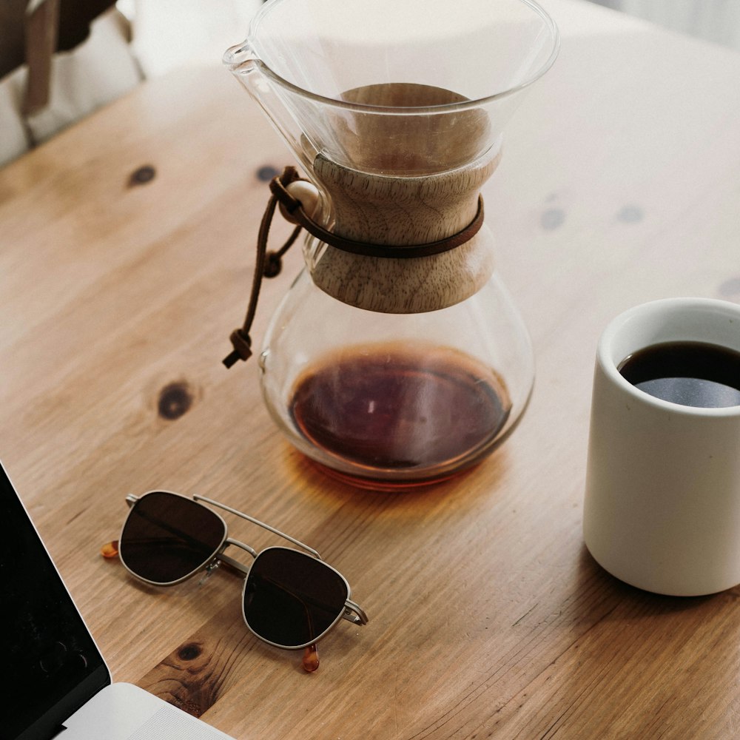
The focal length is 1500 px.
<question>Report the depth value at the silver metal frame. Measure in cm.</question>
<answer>75.7 cm</answer>
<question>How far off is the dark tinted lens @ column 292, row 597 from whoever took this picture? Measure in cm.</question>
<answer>73.6 cm</answer>
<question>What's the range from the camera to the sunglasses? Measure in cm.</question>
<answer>74.4 cm</answer>
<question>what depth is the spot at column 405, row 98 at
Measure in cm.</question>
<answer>72.0 cm</answer>
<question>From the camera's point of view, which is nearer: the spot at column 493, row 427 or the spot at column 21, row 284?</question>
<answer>the spot at column 493, row 427</answer>
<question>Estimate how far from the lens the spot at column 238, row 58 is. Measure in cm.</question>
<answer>70.3 cm</answer>
